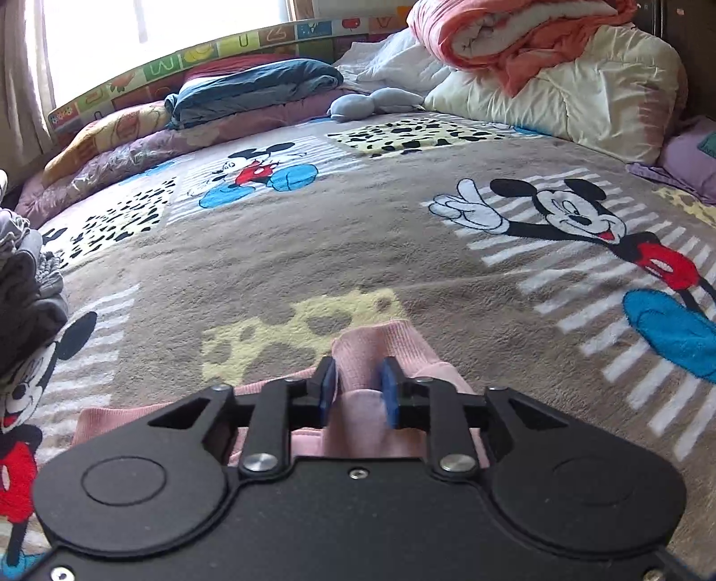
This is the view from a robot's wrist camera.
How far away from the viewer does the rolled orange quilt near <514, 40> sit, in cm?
That's 53.6 centimetres.

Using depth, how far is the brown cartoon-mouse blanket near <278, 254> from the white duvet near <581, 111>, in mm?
Looks like 601 millimetres.

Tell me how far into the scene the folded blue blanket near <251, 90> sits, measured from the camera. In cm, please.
89.6 centimetres.

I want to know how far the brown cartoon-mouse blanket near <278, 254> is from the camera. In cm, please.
The brown cartoon-mouse blanket near <278, 254> sits about 29.5 centimetres away.

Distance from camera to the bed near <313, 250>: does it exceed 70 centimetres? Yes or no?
No

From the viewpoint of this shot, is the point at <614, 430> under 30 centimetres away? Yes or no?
Yes

